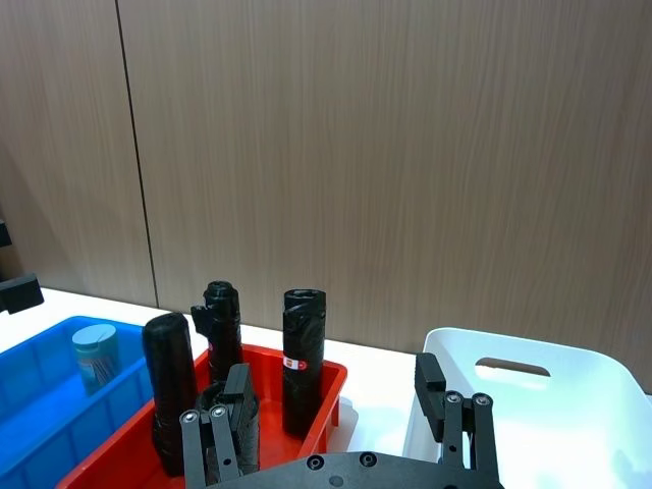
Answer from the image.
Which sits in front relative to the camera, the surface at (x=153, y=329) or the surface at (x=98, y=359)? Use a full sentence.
Of the surface at (x=153, y=329) and the surface at (x=98, y=359), the lower depth value goes to the surface at (x=153, y=329).
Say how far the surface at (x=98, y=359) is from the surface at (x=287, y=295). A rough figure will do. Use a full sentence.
Taking depth into account, the surface at (x=98, y=359) and the surface at (x=287, y=295) are 257 mm apart.
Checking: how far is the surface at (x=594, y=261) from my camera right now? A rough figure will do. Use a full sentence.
Measured from the camera, the surface at (x=594, y=261) is 501 mm away.
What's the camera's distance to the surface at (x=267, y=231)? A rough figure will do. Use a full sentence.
From the lens, the surface at (x=267, y=231) is about 627 mm away.
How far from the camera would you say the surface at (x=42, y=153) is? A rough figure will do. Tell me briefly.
The surface at (x=42, y=153) is at a depth of 707 mm.
